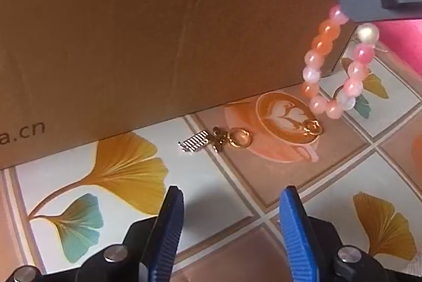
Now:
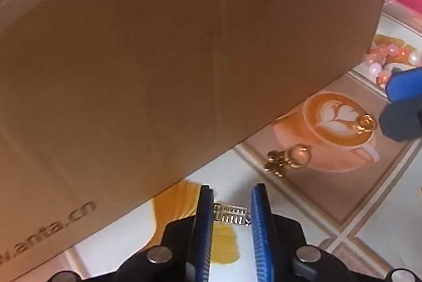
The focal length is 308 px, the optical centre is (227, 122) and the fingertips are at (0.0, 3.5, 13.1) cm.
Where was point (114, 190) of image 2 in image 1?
[64, 118]
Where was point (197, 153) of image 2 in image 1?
[147, 107]
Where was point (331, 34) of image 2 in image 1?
[301, 39]
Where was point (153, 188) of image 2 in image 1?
[100, 130]
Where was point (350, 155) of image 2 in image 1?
[290, 150]
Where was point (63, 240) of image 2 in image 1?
[6, 156]
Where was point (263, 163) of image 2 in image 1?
[205, 134]
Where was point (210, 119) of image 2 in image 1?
[167, 78]
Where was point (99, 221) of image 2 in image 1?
[43, 147]
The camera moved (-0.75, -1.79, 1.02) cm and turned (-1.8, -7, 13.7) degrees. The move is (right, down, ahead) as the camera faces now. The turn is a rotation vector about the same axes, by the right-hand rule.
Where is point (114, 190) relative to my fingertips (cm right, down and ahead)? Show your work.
Match in image 1: (64, 118)
Lens distortion: significant, but it mostly cancels in the depth
With the camera's turn undone = (64, 118) rotated by (1.8, 7, -13.7) degrees = (112, 141)
Disparity in y = 141 - 190 = -49 px
Pixels from centre = 141 - 122 = 19 px
Depth = (focal length * move down - pixels from centre * move ahead) / disparity = (308 * (-1.79) - 19 * 1.02) / (-49) = (-551.32 - 19.38) / (-49) = -570.7 / (-49) = 11.6 cm
Right of the camera ≈ -4.6 cm
Down from the camera ≈ 2.7 cm
From the fingertips = (right, down, depth) - fingertips = (-4.6, 2.7, 11.6) - (0.0, 3.5, 13.1) = (-4.6, -0.8, -1.5) cm
Would closing now pinch that exact spot? maybe
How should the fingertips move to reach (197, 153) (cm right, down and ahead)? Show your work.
Match in image 1: (147, 107)
Lens distortion: small
With the camera's turn undone = (147, 107) rotated by (1.8, 7, -13.7) degrees = (183, 112)
Disparity in y = 112 - 153 = -41 px
Pixels from centre = 112 - 122 = -10 px
Depth = (focal length * move down - pixels from centre * move ahead) / disparity = (308 * (-1.79) - (-10) * 1.02) / (-41) = (-551.32 - (-10.2)) / (-41) = -541.12 / (-41) = 13.2 cm
Right of the camera = (x - centre x) * depth / focal length = (197 - 227) * 13.2 / 308 = -1.3 cm
Down from the camera = (y - centre y) * depth / focal length = (153 - 122) * 13.2 / 308 = 1.3 cm
From the fingertips = (right, down, depth) - fingertips = (-1.3, 1.3, 13.2) - (0.0, 3.5, 13.1) = (-1.3, -2.2, 0.1) cm
Would closing now pinch that exact spot? no
